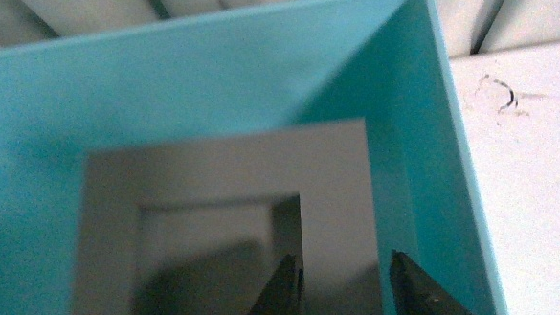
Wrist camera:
<question>How far back from the lens is the box at (181, 65)? I need it in mm.</question>
<answer>206</answer>
<question>Sideways, where's the box at (181, 65) compared to the fingertips? I need it in mm. Use signs: + is right.</question>
<answer>-71</answer>
<question>Say whether I should move up or down, in my camera's view, to point at the box at (181, 65).</question>
<answer>up</answer>
